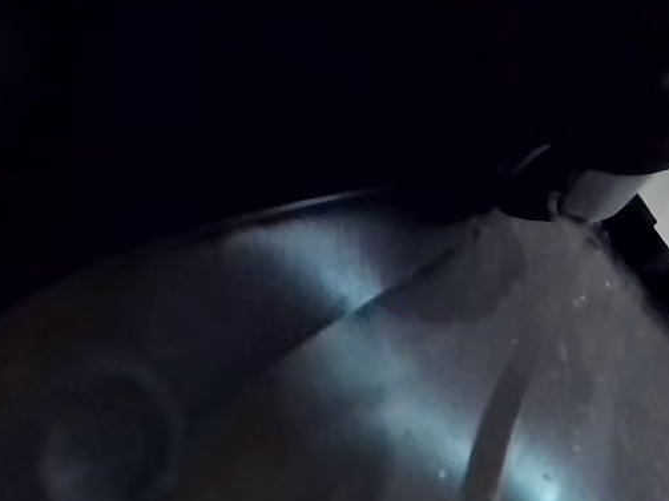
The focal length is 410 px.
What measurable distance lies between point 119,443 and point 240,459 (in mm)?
14

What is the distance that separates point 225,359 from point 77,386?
1.7 cm

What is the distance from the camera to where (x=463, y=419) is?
0.078m

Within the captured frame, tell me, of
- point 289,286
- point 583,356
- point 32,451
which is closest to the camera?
point 32,451

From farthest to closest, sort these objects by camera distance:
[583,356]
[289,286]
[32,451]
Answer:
[583,356] > [289,286] > [32,451]

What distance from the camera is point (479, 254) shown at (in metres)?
0.097

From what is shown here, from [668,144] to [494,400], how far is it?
88mm

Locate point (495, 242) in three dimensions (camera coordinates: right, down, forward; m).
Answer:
(0.041, -0.002, 0.101)

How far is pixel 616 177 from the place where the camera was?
0.065 m

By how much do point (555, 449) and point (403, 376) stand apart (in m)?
0.049

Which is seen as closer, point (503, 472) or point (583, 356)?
point (503, 472)

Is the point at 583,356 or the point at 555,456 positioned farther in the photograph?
the point at 583,356

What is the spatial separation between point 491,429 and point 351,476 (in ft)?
0.113

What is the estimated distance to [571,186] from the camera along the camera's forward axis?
6.9cm

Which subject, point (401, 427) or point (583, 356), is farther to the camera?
point (583, 356)

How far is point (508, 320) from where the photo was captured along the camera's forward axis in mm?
102

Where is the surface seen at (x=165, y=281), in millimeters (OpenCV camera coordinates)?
(-24, 5, 63)

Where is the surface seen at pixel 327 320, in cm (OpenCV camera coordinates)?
(-0.1, 1.2, 7.2)

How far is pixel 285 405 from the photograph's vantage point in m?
0.061

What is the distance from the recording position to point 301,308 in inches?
2.76

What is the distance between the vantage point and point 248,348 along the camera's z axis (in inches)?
2.50

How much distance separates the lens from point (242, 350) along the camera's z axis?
0.207 feet

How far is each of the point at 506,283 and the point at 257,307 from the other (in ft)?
0.212
